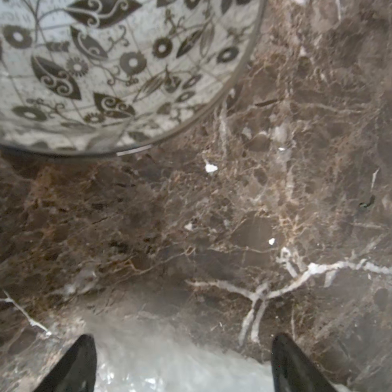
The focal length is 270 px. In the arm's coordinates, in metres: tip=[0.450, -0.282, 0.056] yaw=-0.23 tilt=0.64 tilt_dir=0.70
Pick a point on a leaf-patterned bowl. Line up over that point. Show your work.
Leaf-patterned bowl: pixel (52, 51)
Spot straight below the gripper: (150, 312)
Error right in the picture ~ -0.044 m
Error up in the picture ~ 0.104 m
Picture right, in the arm's axes = (cos(yaw), sin(yaw)) = (cos(-0.23), sin(-0.23)) = (0.974, -0.228)
Picture up, in the arm's axes = (-sin(yaw), cos(yaw)) = (0.228, 0.974)
Move = error right * picture right + error up * picture up = -0.044 * (0.974, -0.228) + 0.104 * (0.228, 0.974) = (-0.019, 0.111) m
New position = tip + move = (0.450, -0.282) + (-0.019, 0.111) = (0.431, -0.171) m
Distance to move = sqrt((-0.019)**2 + 0.111**2) = 0.113 m
Lined up already (within 0.02 m)? 0.113 >= 0.02, so no
